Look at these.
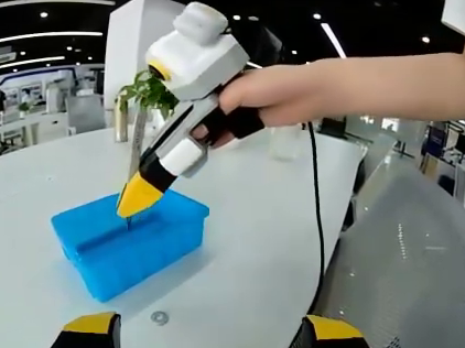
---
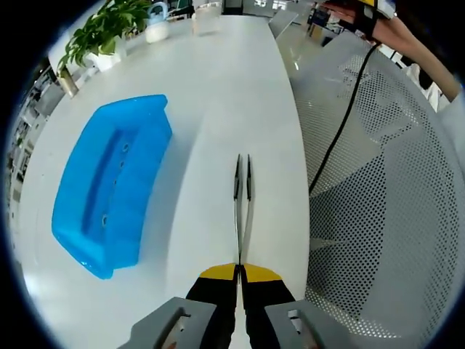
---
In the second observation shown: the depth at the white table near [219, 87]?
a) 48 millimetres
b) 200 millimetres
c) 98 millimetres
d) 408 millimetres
b) 200 millimetres

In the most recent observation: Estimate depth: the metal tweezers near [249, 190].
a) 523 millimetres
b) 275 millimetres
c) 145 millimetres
c) 145 millimetres

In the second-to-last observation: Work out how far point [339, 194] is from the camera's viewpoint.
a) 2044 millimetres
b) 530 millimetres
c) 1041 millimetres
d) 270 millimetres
b) 530 millimetres

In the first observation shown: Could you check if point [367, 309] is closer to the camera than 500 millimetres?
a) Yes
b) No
a) Yes

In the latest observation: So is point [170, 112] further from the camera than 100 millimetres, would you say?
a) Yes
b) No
a) Yes

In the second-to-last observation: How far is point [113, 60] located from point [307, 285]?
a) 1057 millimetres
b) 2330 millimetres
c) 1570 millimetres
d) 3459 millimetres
d) 3459 millimetres

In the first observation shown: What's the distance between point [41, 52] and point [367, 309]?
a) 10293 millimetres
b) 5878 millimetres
b) 5878 millimetres

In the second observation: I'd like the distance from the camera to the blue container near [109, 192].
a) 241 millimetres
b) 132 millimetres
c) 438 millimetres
b) 132 millimetres

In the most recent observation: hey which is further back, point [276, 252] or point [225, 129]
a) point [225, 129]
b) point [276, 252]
a) point [225, 129]

